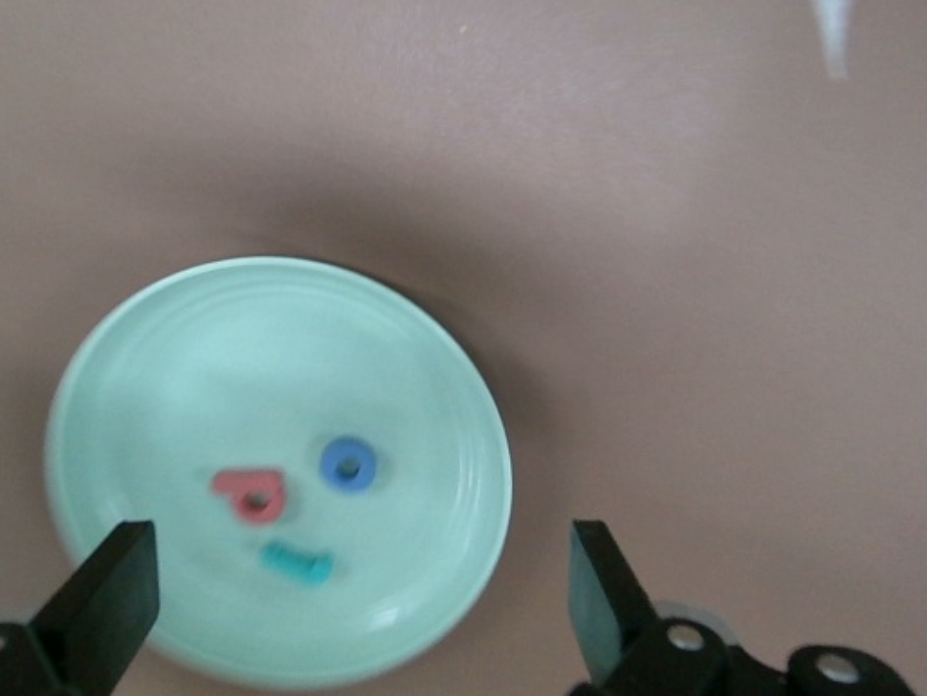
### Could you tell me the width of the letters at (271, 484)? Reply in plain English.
Probably around 2.7 cm.

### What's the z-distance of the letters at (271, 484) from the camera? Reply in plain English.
Looks like 31.9 cm.

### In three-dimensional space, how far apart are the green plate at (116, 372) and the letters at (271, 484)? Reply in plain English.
About 8.5 cm, straight-line.

